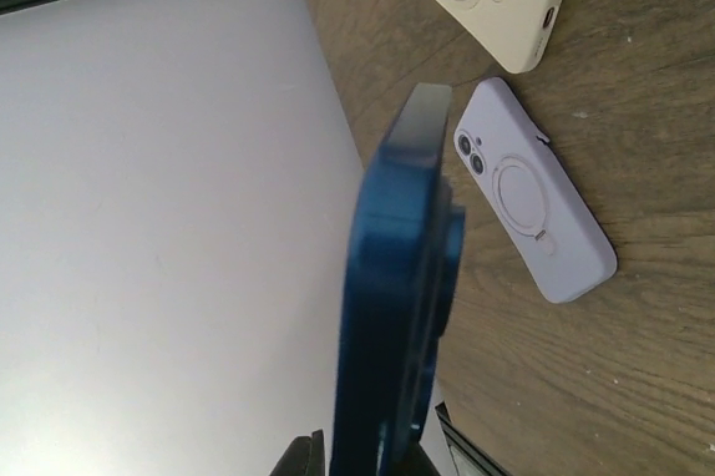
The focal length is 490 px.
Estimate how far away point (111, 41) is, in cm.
60.0
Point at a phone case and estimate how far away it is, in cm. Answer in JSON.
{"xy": [567, 253], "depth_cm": 30.8}
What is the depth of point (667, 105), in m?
0.219
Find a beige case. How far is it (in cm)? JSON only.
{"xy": [506, 23], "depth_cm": 27.5}
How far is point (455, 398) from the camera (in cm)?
68.2
